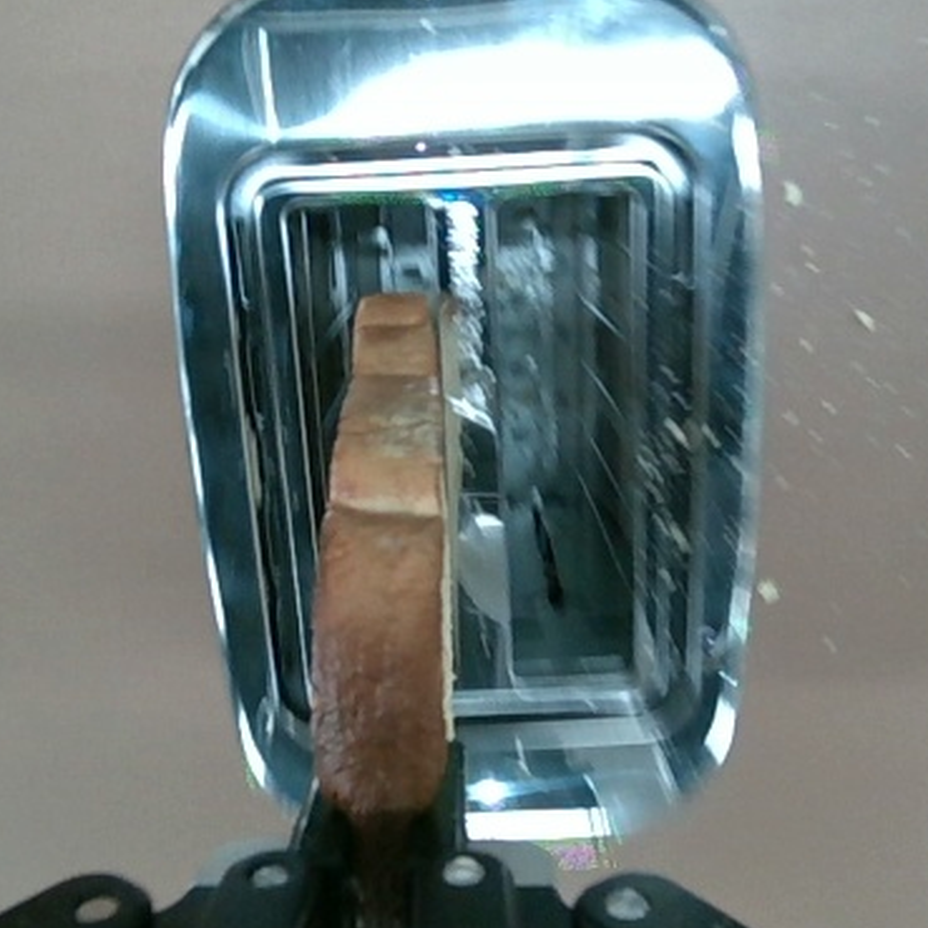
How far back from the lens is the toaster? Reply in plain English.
From where the picture was taken, the toaster is about 246 millimeters away.
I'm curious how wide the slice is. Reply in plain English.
The real-world width of the slice is close to 20 millimeters.
